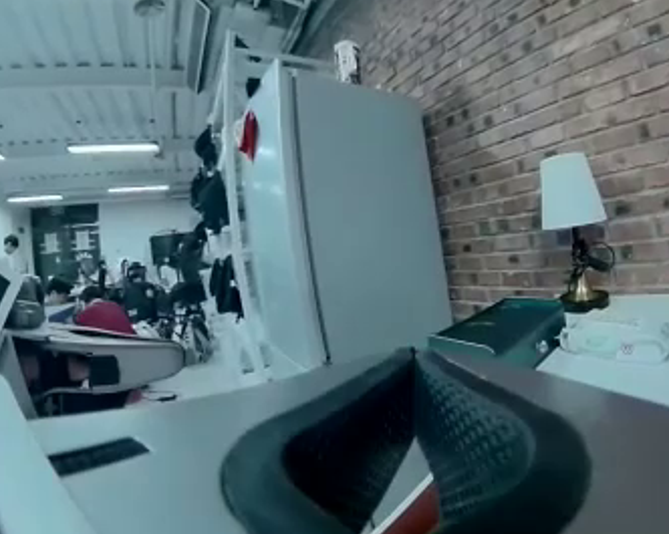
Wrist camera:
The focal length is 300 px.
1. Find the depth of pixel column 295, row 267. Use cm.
roughly 81.5 cm
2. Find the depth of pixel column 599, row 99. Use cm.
roughly 50.6 cm
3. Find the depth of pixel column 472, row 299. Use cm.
roughly 106.4 cm
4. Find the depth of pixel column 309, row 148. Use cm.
roughly 81.1 cm
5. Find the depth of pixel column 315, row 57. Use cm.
roughly 186.6 cm
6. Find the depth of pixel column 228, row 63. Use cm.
roughly 116.6 cm
